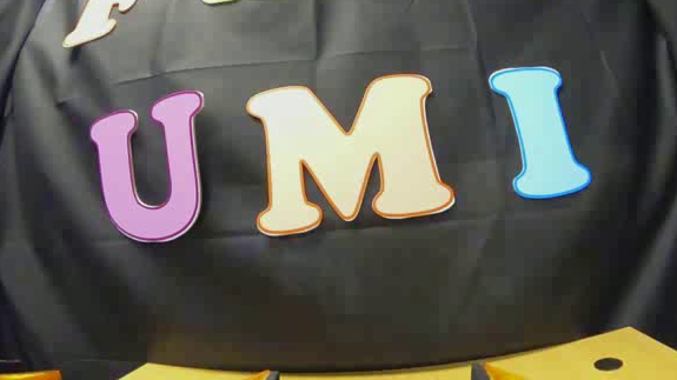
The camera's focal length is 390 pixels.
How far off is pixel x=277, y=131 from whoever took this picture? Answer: 64.2 centimeters, roughly.
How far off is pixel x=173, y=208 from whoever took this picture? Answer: 64.7 centimeters, roughly.
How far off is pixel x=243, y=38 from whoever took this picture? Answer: 67.3 centimeters, roughly.
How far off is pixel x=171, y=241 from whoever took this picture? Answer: 64.5 centimeters, roughly.
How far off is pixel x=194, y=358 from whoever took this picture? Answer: 65.0 centimeters, roughly.
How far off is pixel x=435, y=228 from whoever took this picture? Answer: 61.1 centimeters, roughly.
